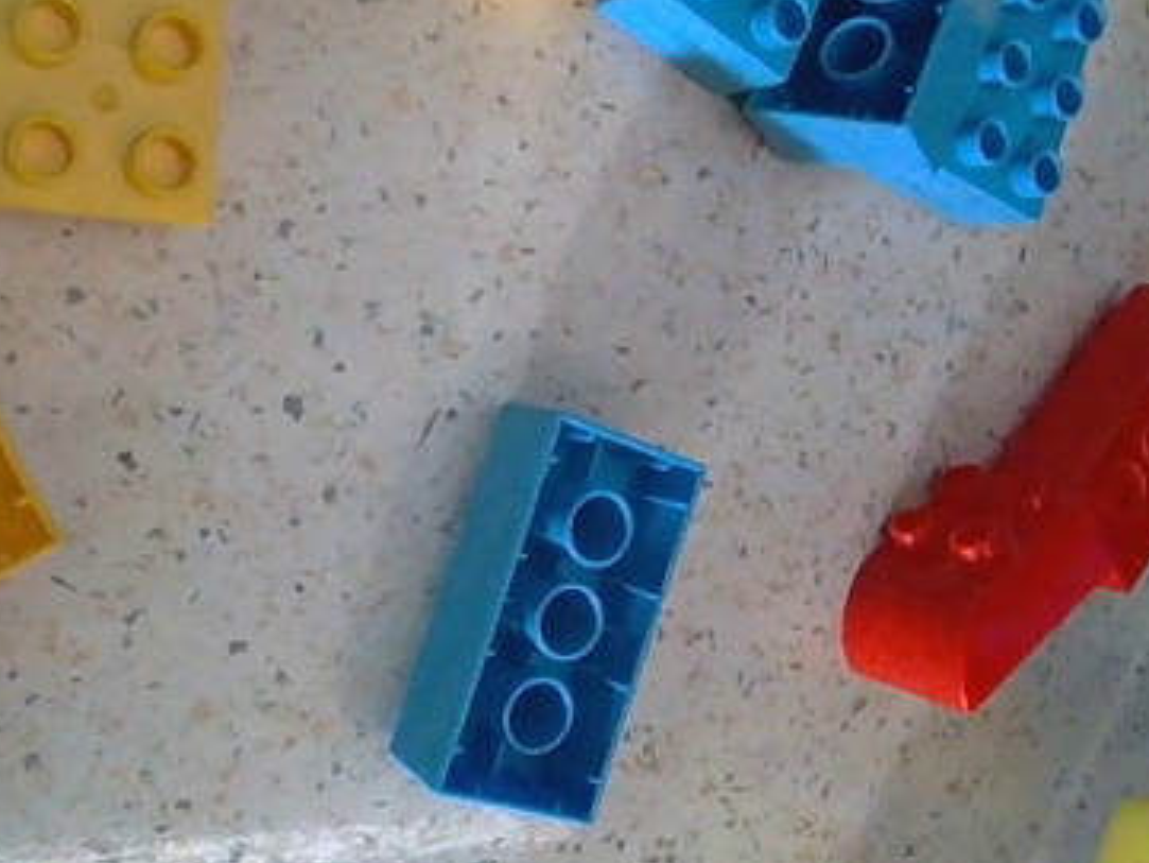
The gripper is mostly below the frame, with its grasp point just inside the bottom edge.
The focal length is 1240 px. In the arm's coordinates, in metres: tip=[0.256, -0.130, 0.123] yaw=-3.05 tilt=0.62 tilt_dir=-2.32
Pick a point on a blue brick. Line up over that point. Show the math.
Blue brick: at (549, 609)
Where the gripper would land: (137, 574)
Offset right in the picture ≈ 0.065 m
Offset up in the picture ≈ -0.009 m
Picture right, in the arm's axes = (cos(yaw), sin(yaw)) = (cos(-3.05), sin(-3.05)) = (-0.996, -0.091)
Picture up, in the arm's axes = (-sin(yaw), cos(yaw)) = (0.091, -0.996)
Move = offset right × picture right + offset up × picture up = 0.065 × (-0.996, -0.091) + (-0.009) × (0.091, -0.996) = (-0.066, 0.003) m
Goal = tip + move = (0.256, -0.130) + (-0.066, 0.003) = (0.190, -0.127) m
Distance to move = √((-0.066)² + 0.003²) = 0.066 m
Already lined up (within 0.02 m)? 0.066 ≥ 0.02, so no
